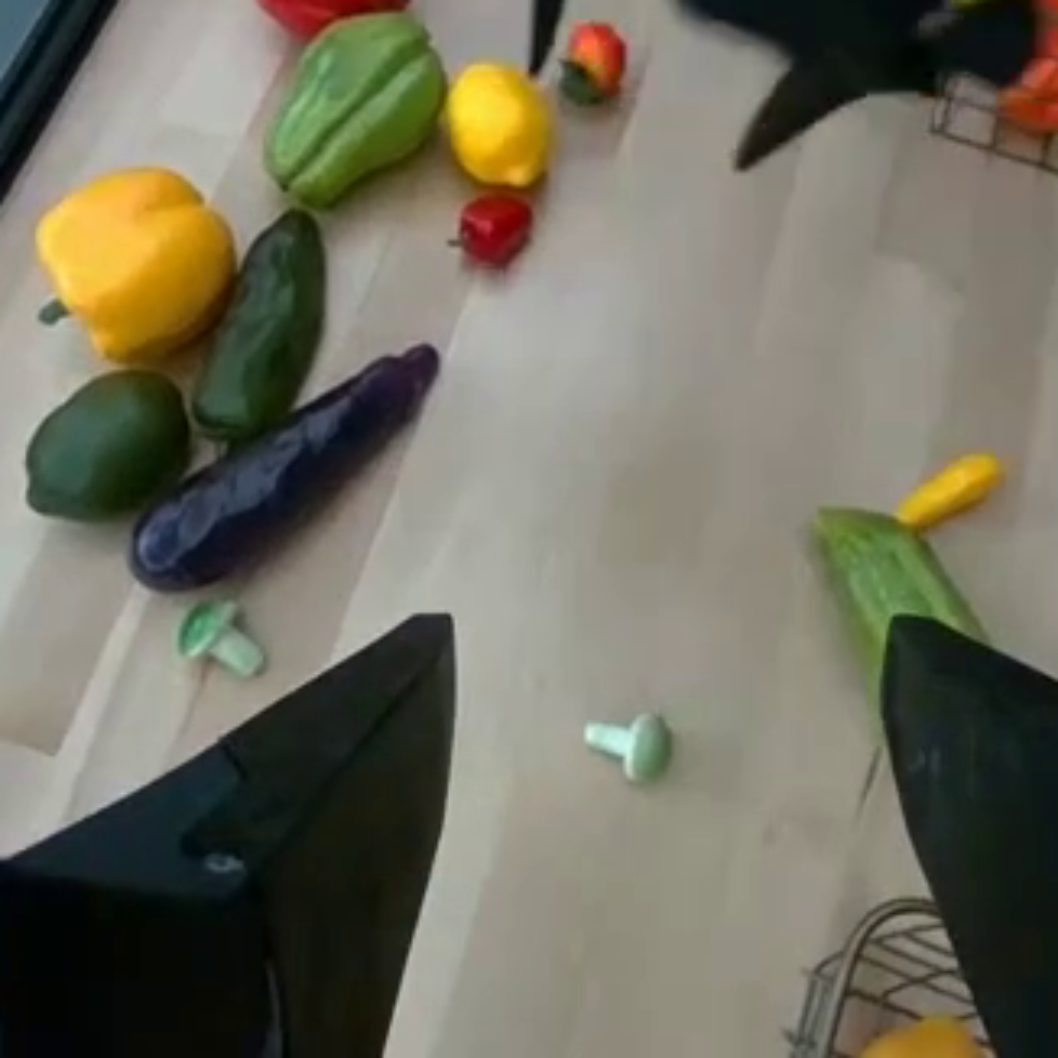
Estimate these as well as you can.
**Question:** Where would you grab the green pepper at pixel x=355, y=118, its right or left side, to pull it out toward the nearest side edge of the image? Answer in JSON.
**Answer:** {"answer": "left"}

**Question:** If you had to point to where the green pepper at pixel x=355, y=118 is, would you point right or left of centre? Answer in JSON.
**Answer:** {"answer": "left"}

